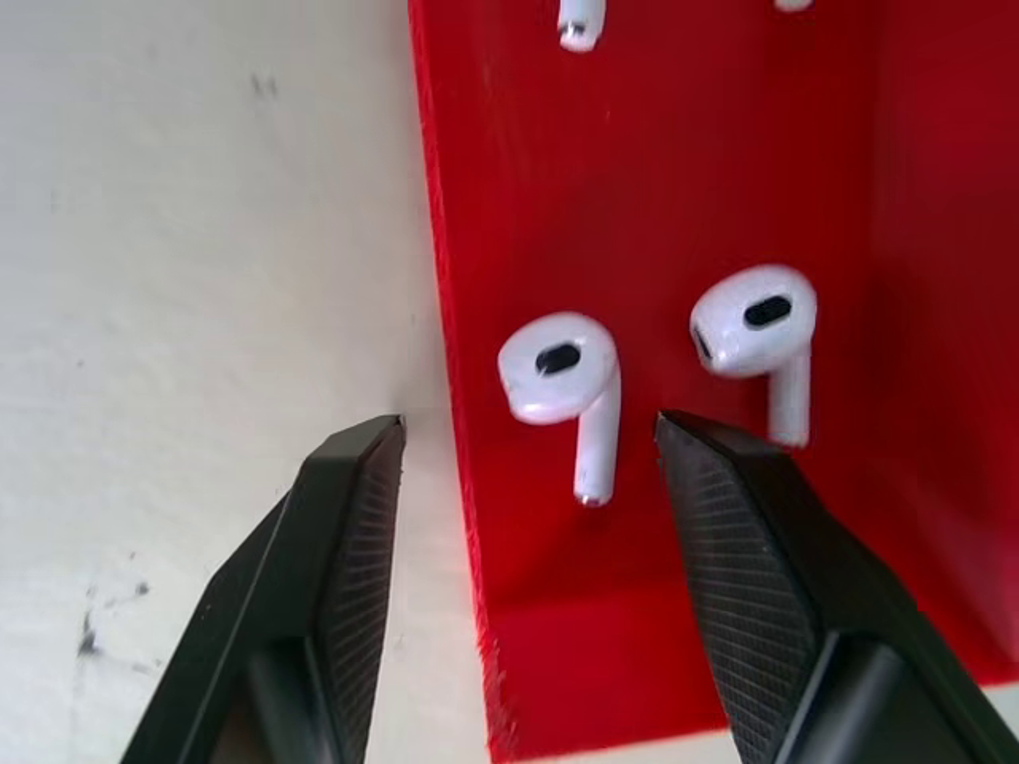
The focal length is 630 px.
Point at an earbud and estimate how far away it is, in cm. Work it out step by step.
Pixel: (558, 365)
Edges: (543, 317), (602, 504)
Apparent size = sqrt((602 - 543)**2 + (504 - 317)**2) = 196 px
True size ~ 3.2 cm
Depth = focal length * true size / apparent size = 630 * 3.2 / 196 = 10.3 cm
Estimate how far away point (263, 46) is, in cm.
10.5
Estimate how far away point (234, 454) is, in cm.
11.4
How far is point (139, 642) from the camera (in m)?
0.117
